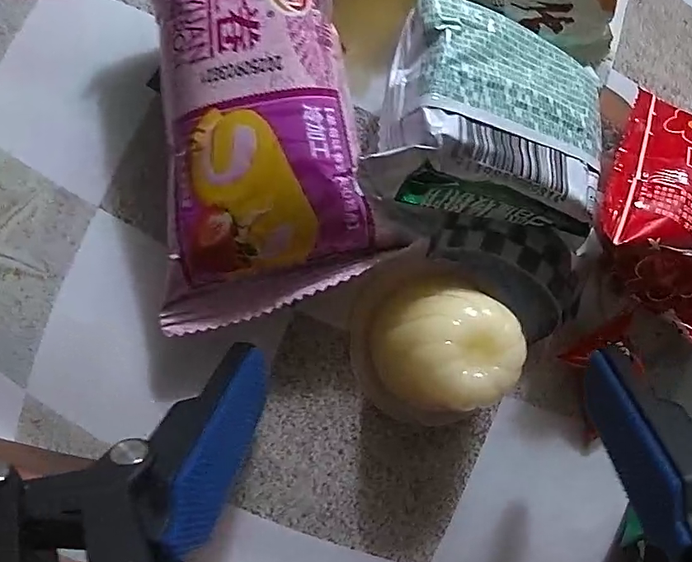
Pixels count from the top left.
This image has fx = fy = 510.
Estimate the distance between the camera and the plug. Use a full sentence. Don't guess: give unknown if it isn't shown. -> unknown
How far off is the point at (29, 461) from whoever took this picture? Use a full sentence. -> From the look of it, the point at (29, 461) is 12.9cm from the camera.
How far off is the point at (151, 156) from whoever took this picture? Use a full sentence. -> The distance between the lens and the point at (151, 156) is 13.8cm.
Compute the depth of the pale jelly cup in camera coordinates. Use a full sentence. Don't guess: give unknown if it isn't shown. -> Seen from the camera, the pale jelly cup lies at a depth of 10.8cm.
